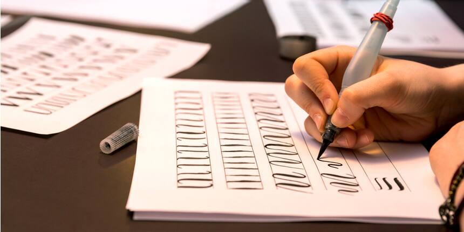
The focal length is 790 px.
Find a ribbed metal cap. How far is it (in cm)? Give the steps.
Pixel: (119, 138)
Endpoints: (100, 149), (137, 127)
Span in the image = √((137 - 100)² + (149 - 127)²) = 43 px
True span ≈ 2.9 cm
Depth = focal length · true span / span in the image = 790 · 2.9 / 43 = 53.3 cm
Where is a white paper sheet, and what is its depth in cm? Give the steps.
Pixel: (264, 163)
Endpoints: (139, 139), (441, 195)
Span in the image = √((441 - 139)² + (195 - 139)²) = 307 px
True span ≈ 20.1 cm
Depth = focal length · true span / span in the image = 790 · 20.1 / 307 = 51.7 cm
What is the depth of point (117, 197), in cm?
48.1
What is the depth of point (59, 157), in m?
0.524
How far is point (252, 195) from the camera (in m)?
0.480
